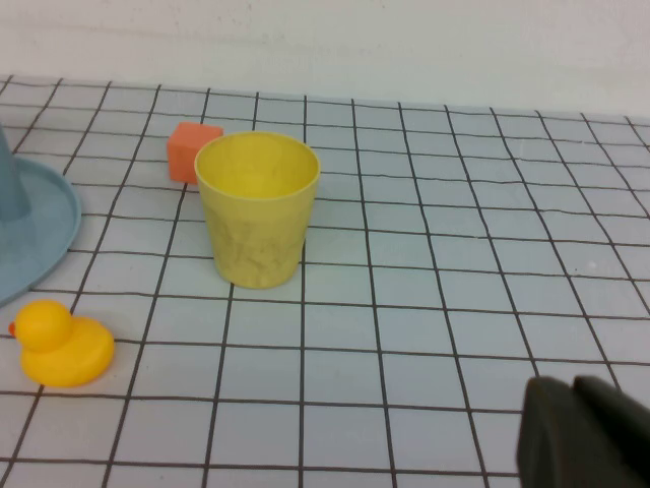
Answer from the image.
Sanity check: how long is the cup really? 4.1 inches
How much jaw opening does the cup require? 2.6 inches
